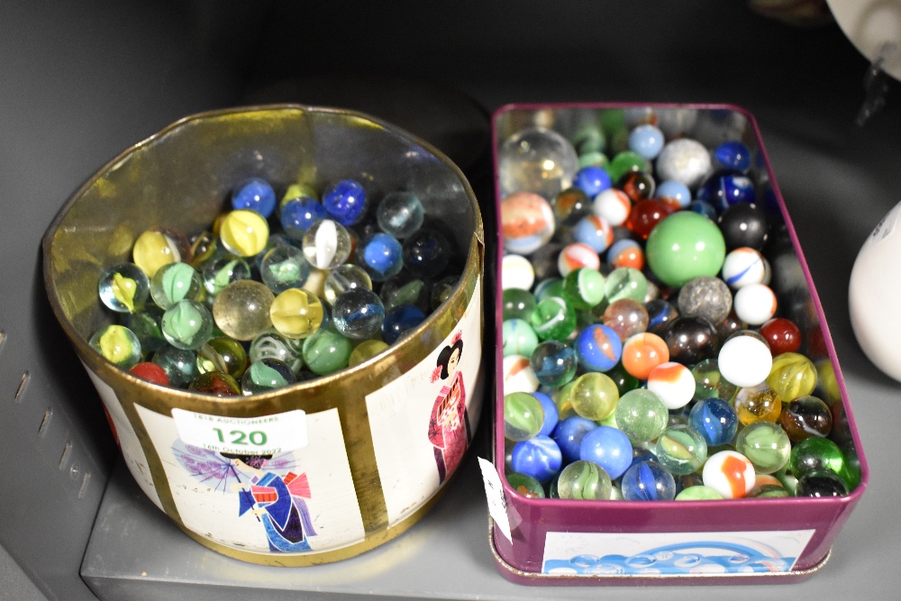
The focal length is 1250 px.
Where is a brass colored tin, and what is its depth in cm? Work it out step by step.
Position in the image: (195, 199)
Edges: (126, 152), (472, 426)
Apparent size = √((472 - 126)² + (426 - 152)²) = 441 px
True size ≈ 14.5 cm
Distance from the camera = focal length × true size / apparent size = 1250 × 14.5 / 441 = 41.1 cm
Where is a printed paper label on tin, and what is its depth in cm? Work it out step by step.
Position in the image: (672, 551)
Edges: (545, 554), (805, 546)
Apparent size = √((805 - 545)² + (554 - 546)²) = 260 px
True size ≈ 7.8 cm
Distance from the camera = focal length × true size / apparent size = 1250 × 7.8 / 260 = 37.5 cm
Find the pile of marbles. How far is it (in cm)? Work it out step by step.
Position in the image: (659, 322)
Edges: (553, 130), (742, 495)
Apparent size = √((742 - 553)² + (495 - 130)²) = 411 px
True size ≈ 14.3 cm
Distance from the camera = focal length × true size / apparent size = 1250 × 14.3 / 411 = 43.5 cm
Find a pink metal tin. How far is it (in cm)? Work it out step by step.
Position in the image: (673, 522)
Edges: (673, 107), (673, 583)
Apparent size = 583 - 107 = 476 px
True size ≈ 14.3 cm
Distance from the camera = focal length × true size / apparent size = 1250 × 14.3 / 476 = 37.6 cm
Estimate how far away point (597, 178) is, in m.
0.492
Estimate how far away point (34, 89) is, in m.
0.372
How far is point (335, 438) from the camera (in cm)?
35.2
